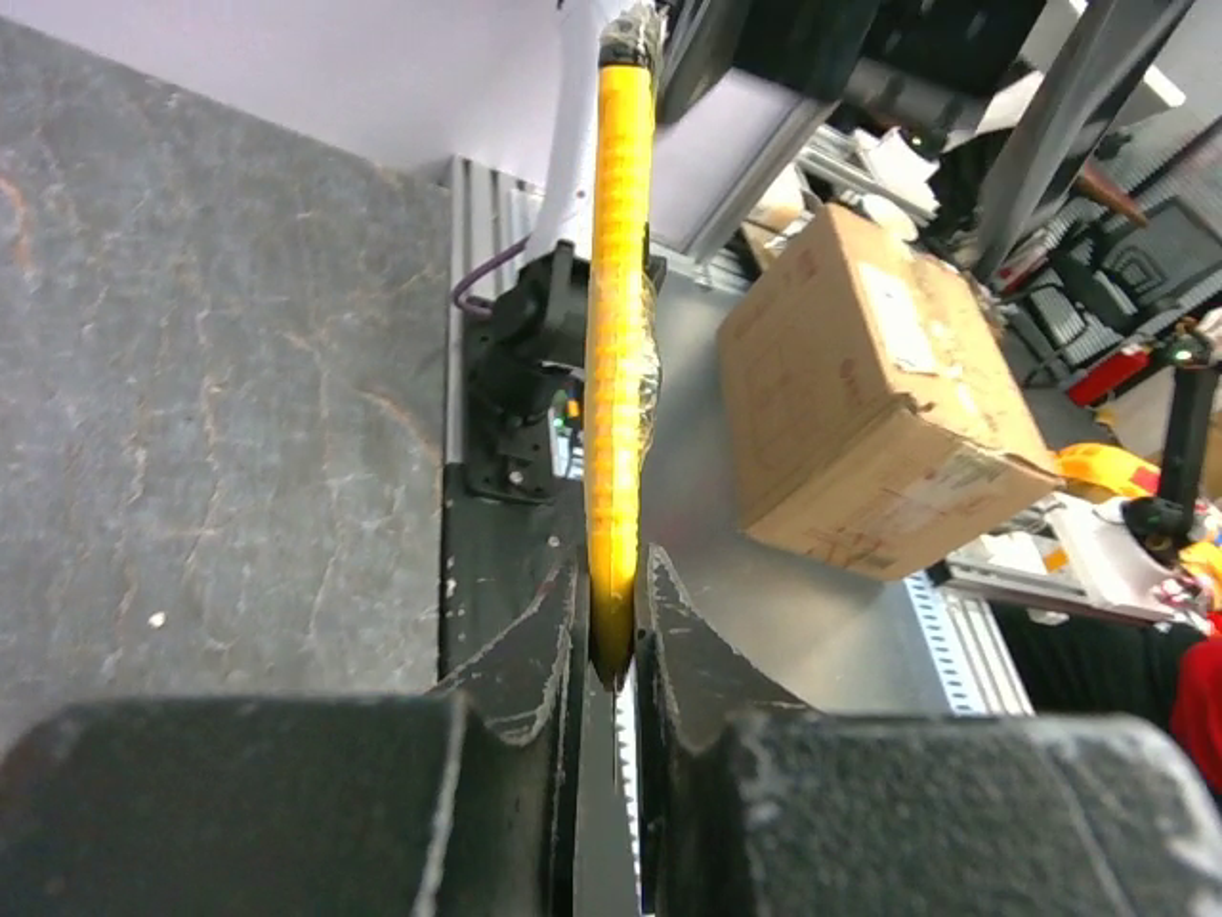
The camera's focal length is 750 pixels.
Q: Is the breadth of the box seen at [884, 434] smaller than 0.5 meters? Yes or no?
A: Yes.
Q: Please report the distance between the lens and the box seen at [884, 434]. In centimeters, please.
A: 54.0 centimeters.
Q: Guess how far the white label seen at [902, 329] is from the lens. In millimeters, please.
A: 598 millimeters.
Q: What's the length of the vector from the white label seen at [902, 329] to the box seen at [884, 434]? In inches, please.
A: 4.3 inches.
